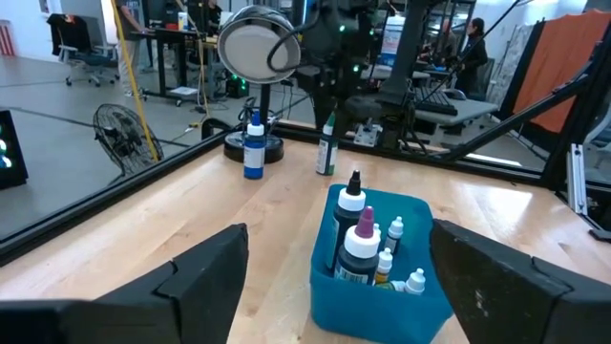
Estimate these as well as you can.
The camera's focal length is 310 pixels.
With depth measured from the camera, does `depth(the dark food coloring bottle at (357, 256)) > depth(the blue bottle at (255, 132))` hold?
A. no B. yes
A
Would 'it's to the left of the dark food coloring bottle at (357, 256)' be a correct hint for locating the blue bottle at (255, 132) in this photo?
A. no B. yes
B
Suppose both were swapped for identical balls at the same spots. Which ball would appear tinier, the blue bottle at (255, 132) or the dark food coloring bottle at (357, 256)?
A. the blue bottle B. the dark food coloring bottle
A
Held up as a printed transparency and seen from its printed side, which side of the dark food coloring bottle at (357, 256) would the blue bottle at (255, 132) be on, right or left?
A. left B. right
A
